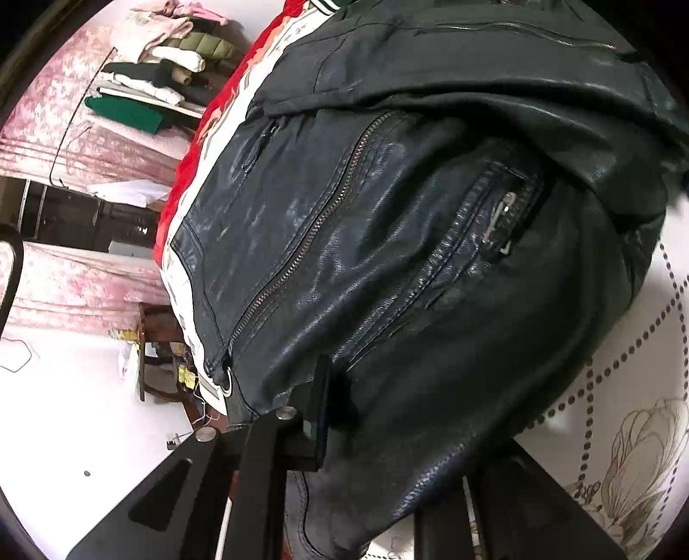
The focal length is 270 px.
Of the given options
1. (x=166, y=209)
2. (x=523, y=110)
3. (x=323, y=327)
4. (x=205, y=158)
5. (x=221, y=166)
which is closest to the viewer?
(x=523, y=110)

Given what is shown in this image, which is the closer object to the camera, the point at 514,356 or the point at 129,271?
the point at 514,356

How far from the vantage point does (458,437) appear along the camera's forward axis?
0.206ft

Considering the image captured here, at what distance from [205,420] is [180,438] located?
265 mm

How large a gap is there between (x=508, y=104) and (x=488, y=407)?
106 millimetres

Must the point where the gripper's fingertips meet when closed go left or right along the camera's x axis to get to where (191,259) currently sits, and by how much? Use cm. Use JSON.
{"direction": "left", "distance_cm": 19.0}

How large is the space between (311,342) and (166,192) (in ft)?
5.756

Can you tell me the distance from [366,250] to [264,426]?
0.090m

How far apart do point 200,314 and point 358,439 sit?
21.8 centimetres

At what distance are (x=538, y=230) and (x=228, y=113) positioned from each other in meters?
0.531

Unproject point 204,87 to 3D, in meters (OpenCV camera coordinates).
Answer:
(-0.812, -1.190, 1.010)

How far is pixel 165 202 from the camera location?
132.5 centimetres

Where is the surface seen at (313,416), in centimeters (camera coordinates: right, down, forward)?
(-1.0, 4.2, 8.1)

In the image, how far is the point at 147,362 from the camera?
66.41 inches

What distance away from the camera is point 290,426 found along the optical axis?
0.250ft

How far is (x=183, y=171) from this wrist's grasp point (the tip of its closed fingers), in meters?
0.659

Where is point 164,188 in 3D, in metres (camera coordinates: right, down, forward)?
(-1.166, -0.669, 1.307)

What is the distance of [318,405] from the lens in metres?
0.087

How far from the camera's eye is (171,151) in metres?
1.097

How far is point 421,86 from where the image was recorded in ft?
0.314

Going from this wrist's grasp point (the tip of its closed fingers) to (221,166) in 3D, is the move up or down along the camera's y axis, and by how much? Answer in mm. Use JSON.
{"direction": "up", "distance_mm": 186}

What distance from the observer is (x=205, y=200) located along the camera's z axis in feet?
0.916

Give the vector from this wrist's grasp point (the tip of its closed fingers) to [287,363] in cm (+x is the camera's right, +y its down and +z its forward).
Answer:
(-3.3, 0.7, 1.5)

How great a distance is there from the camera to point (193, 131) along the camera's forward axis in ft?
3.782

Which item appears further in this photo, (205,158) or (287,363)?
(205,158)

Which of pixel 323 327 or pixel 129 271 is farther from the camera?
pixel 129 271

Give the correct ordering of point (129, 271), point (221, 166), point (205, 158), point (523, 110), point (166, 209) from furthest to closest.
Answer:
point (129, 271)
point (166, 209)
point (205, 158)
point (221, 166)
point (523, 110)
